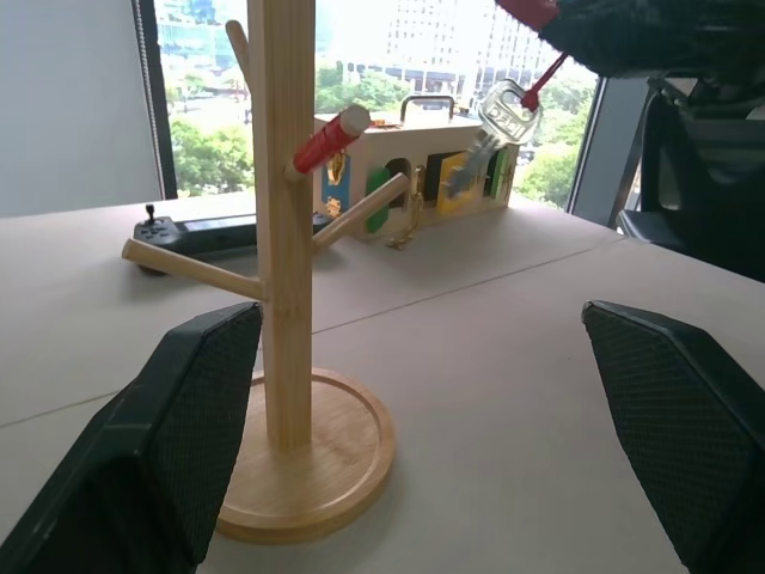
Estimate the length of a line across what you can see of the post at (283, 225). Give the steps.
Real size ~ 2.3 cm
Edge pixels: (258, 225), (311, 225)
Apparent size = 311 - 258 = 53 px
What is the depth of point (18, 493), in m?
0.235
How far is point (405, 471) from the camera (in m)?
0.278
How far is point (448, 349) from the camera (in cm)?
39.2
